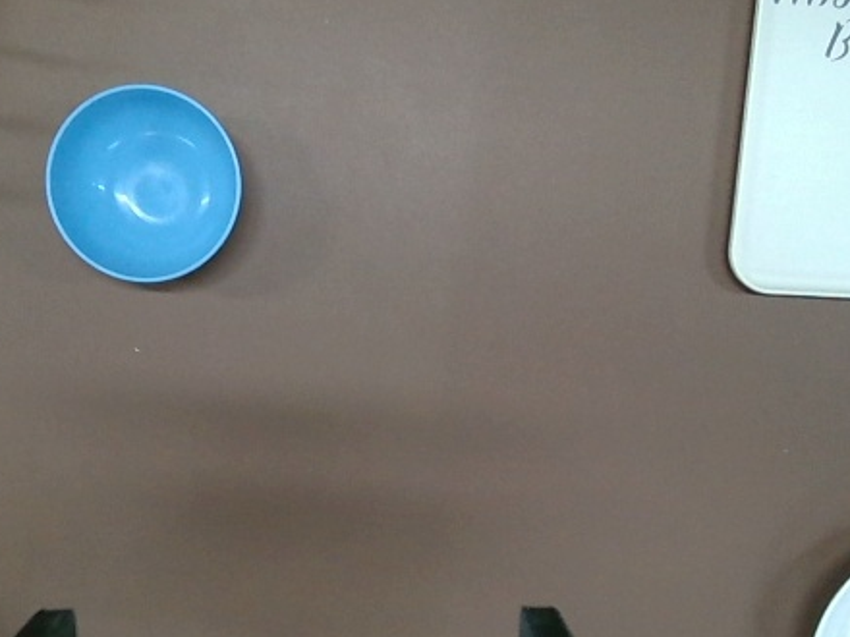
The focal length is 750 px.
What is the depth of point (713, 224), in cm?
57.1
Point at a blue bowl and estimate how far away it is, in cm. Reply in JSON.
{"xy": [141, 166], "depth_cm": 54.7}
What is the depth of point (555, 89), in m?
0.556
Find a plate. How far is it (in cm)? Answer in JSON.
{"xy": [847, 207], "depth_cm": 56.8}
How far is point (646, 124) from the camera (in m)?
0.561
